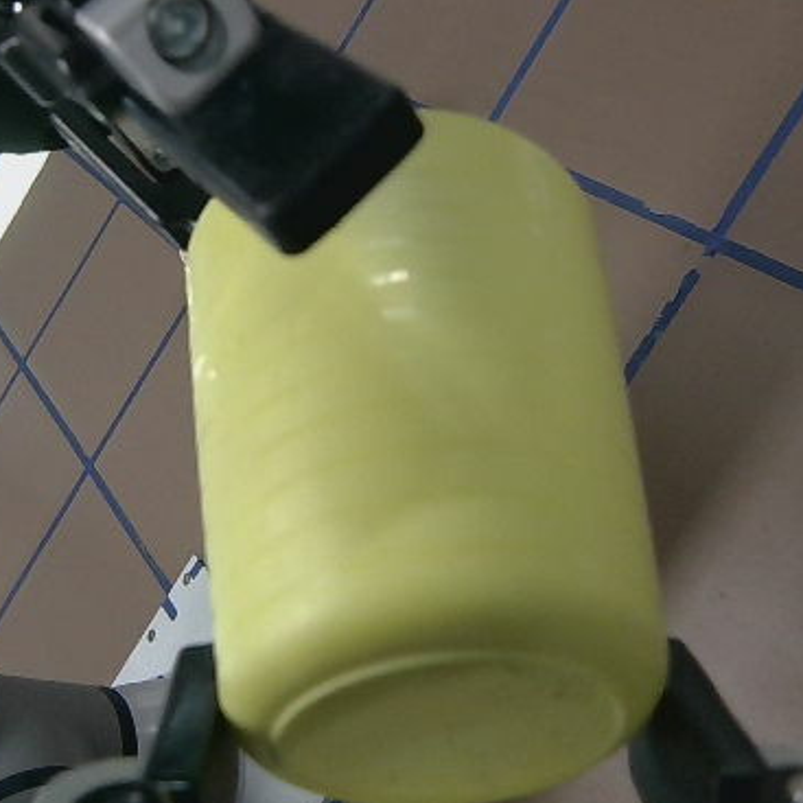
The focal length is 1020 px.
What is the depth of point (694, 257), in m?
0.66
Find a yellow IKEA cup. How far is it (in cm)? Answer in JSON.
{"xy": [443, 639], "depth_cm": 12.3}
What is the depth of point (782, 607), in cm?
55.2
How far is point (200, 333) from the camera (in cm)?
17.0
